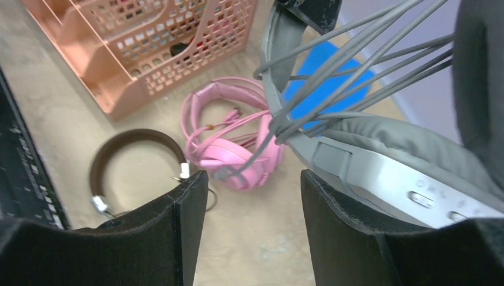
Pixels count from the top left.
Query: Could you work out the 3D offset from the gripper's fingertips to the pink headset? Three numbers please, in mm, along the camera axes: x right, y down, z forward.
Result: (-55, -4, 242)
